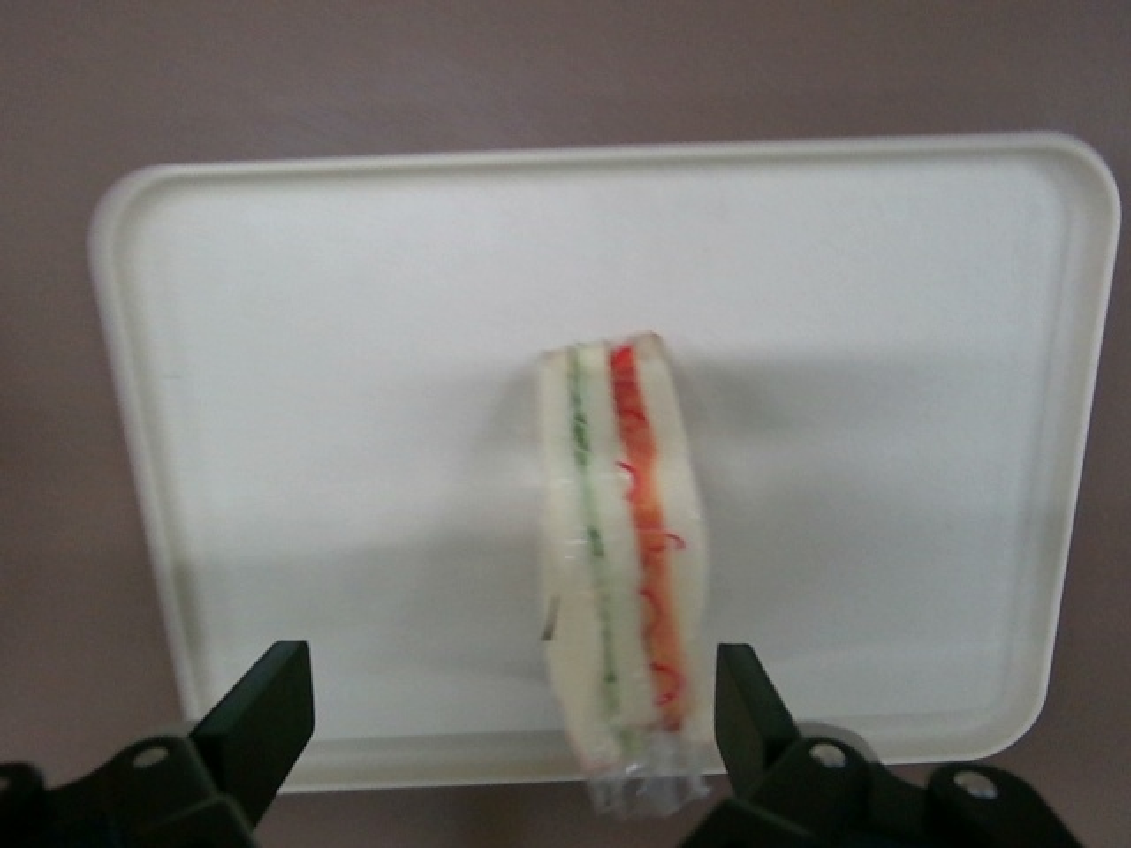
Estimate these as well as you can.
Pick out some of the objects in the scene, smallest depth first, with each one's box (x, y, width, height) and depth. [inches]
wrapped sandwich: [539, 334, 171, 480], 9.0 in
white plastic tray: [92, 134, 1027, 654], 10.8 in

